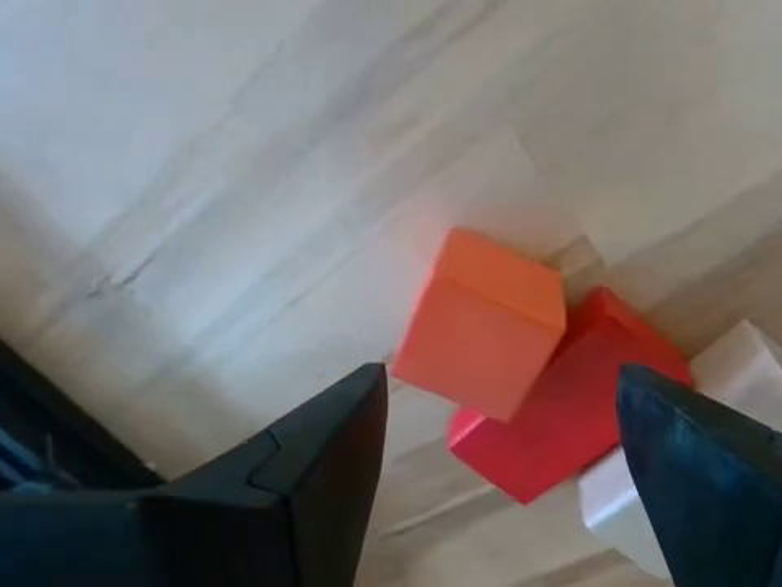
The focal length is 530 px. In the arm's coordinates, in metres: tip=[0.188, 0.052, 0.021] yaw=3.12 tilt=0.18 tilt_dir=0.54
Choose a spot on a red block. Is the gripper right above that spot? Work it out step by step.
Red block: pixel (569, 414)
Spot straight below the gripper: (511, 364)
Offset right in the image ≈ 0.014 m
Offset up in the image ≈ -0.023 m
Image right, in the arm's axes = (cos(yaw), sin(yaw)) = (cos(3.12), sin(3.12)) = (-1.000, 0.022)
Image up, in the arm's axes = (-sin(yaw), cos(yaw)) = (-0.022, -1.000)
Move = offset right · image right + offset up · image up = 0.014 · (-1.000, 0.022) + (-0.023) · (-0.022, -1.000) = (-0.013, 0.023) m
New position = tip + move = (0.188, 0.052) + (-0.013, 0.023) = (0.175, 0.075) m
Length of the move = √((-0.013)² + 0.023²) = 0.026 m
Lined up (within 0.02 m)? 0.026 ≥ 0.02, so no
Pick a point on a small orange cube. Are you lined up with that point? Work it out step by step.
Small orange cube: pixel (481, 323)
Spot straight below the gripper: (511, 364)
Offset right in the image ≈ -0.007 m
Offset up in the image ≈ 0.010 m
Image right, in the arm's axes = (cos(yaw), sin(yaw)) = (cos(3.12), sin(3.12)) = (-1.000, 0.022)
Image up, in the arm's axes = (-sin(yaw), cos(yaw)) = (-0.022, -1.000)
Move = offset right · image right + offset up · image up = -0.007 · (-1.000, 0.022) + 0.010 · (-0.022, -1.000) = (0.007, -0.010) m
New position = tip + move = (0.188, 0.052) + (0.007, -0.010) = (0.195, 0.042) m
Length of the move = √(0.007² + (-0.010)²) = 0.012 m
Lined up (within 0.02 m)? 0.012 < 0.02, so yes
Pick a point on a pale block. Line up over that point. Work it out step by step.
Pale block: pixel (766, 390)
Spot straight below the gripper: (511, 364)
Offset right in the image ≈ 0.055 m
Offset up in the image ≈ -0.004 m
Image right, in the arm's axes = (cos(yaw), sin(yaw)) = (cos(3.12), sin(3.12)) = (-1.000, 0.022)
Image up, in the arm's axes = (-sin(yaw), cos(yaw)) = (-0.022, -1.000)
Move = offset right · image right + offset up · image up = 0.055 · (-1.000, 0.022) + (-0.004) · (-0.022, -1.000) = (-0.055, 0.005) m
New position = tip + move = (0.188, 0.052) + (-0.055, 0.005) = (0.133, 0.057) m
Length of the move = √((-0.055)² + 0.005²) = 0.055 m
Lined up already (within 0.02 m)? 0.055 ≥ 0.02, so no
